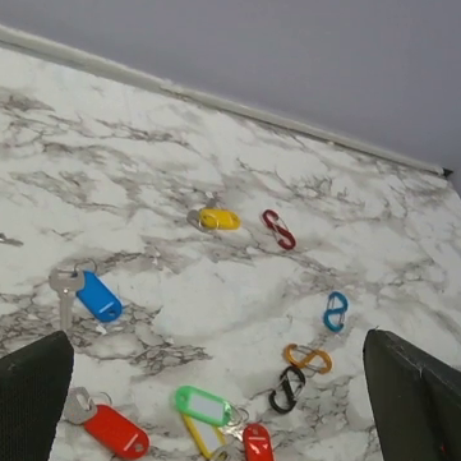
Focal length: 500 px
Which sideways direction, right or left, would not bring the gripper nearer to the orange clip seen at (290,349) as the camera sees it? Left.
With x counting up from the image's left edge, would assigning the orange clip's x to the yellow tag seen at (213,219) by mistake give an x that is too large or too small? Too large.
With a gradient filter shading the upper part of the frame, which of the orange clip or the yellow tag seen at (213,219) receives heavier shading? The yellow tag.
